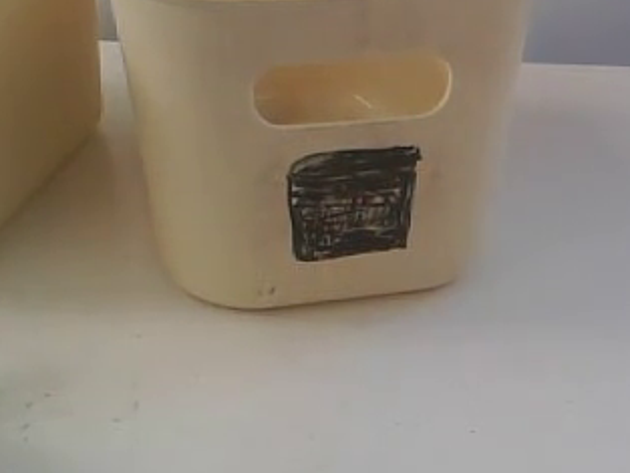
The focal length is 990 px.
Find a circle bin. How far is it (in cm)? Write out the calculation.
Pixel: (321, 21)
Edges: (131, 88), (510, 88)
Size in the image = 510 - 131 = 379 px
Real size ≈ 14.6 cm
Depth = focal length × real size / size in the image = 990 × 14.6 / 379 = 38.1 cm
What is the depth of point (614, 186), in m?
0.521
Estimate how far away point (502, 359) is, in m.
0.397
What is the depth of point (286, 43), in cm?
35.2
